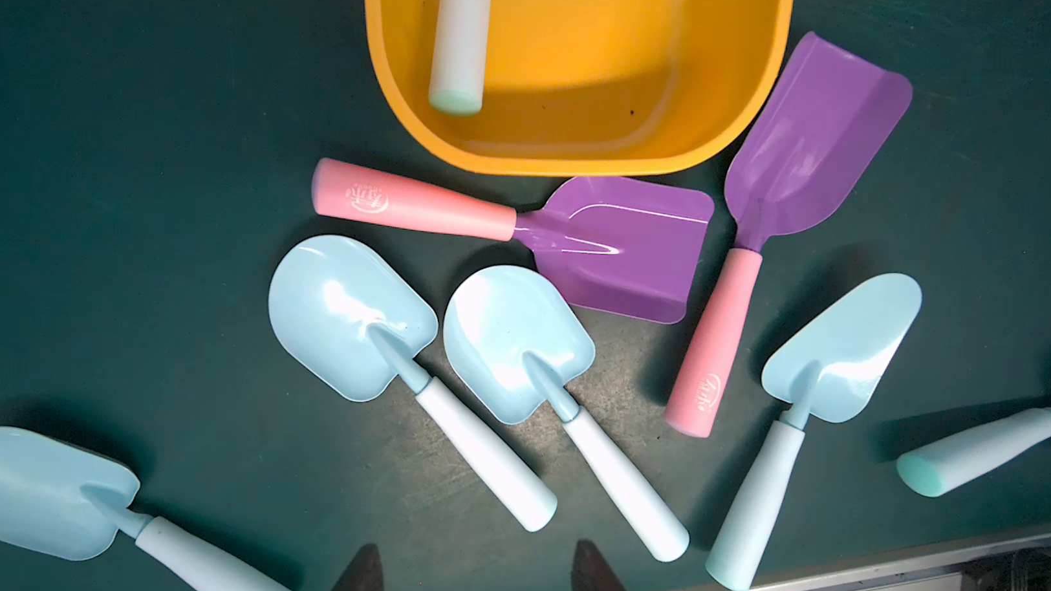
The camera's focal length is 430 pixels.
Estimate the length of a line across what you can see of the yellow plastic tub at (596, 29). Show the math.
True size ≈ 16.3 cm
Edge pixels: (367, 29), (787, 29)
Size in the image = 787 - 367 = 420 px
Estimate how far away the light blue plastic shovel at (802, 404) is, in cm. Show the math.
True size ≈ 18.5 cm
Edge pixels: (714, 543), (886, 274)
Size in the image = sqrt((886 - 714)^2 + (543 - 274)^2) = 319 px
Depth = focal length * true size / size in the image = 430 * 18.5 / 319 = 24.9 cm
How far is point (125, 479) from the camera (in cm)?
25.2
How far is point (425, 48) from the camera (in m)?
0.217
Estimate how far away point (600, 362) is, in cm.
26.8
